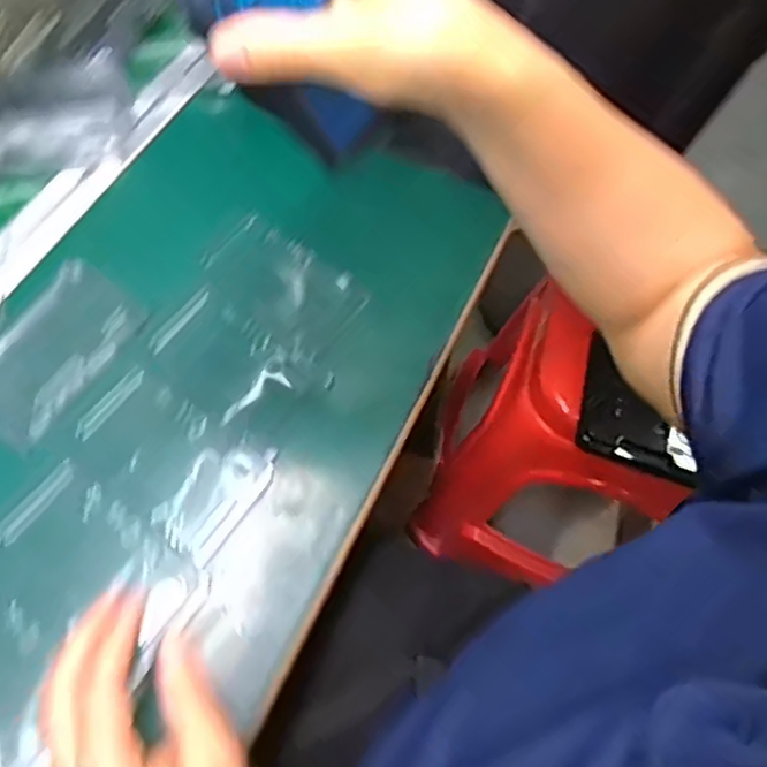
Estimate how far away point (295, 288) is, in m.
0.534
